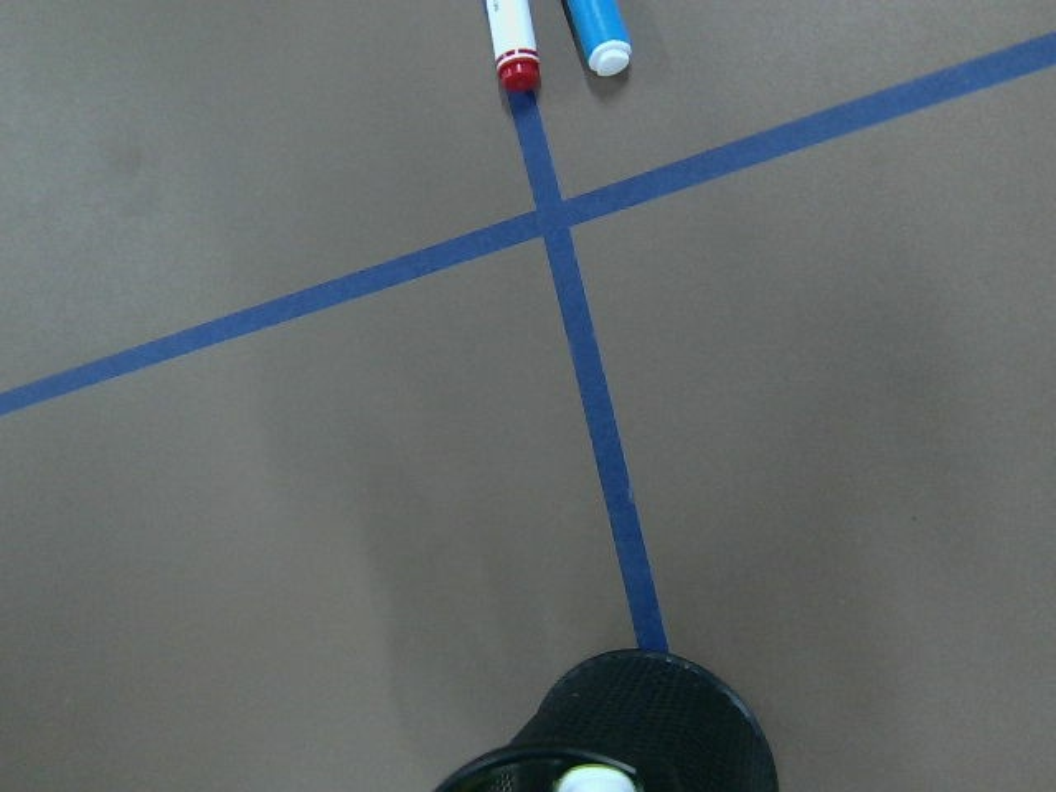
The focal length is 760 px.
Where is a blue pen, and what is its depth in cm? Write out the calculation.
Location: (603, 33)
Edges: (580, 41), (624, 27)
Size in pixels = sqrt((624 - 580)^2 + (41 - 27)^2) = 46 px
True size ≈ 1.6 cm
Depth = focal length * true size / size in pixels = 760 * 1.6 / 46 = 26.4 cm
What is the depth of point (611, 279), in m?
0.266
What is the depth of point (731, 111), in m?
0.257
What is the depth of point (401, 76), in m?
0.296
